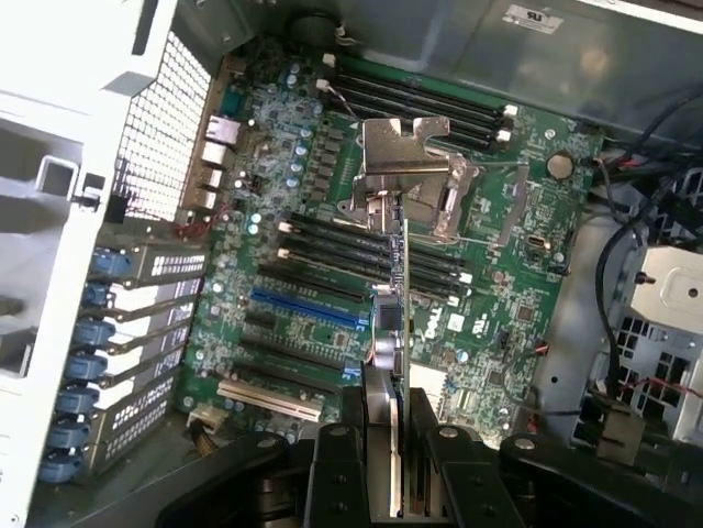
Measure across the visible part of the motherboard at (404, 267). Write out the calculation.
Physical size ≈ 28.7 cm
Endpoints: (212, 225), (555, 301)
Size in pixels = sqrt((555 - 212)^2 + (301 - 225)^2) = 351 px
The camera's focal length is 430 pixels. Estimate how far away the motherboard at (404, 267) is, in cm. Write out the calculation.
Depth = focal length * physical size / size in pixels = 430 * 28.7 / 351 = 35.2 cm
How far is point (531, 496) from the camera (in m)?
0.094
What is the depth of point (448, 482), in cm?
8.2
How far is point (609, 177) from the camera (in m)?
0.347
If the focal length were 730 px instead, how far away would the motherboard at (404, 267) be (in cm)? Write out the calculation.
Depth = focal length * physical size / size in pixels = 730 * 28.7 / 351 = 59.7 cm
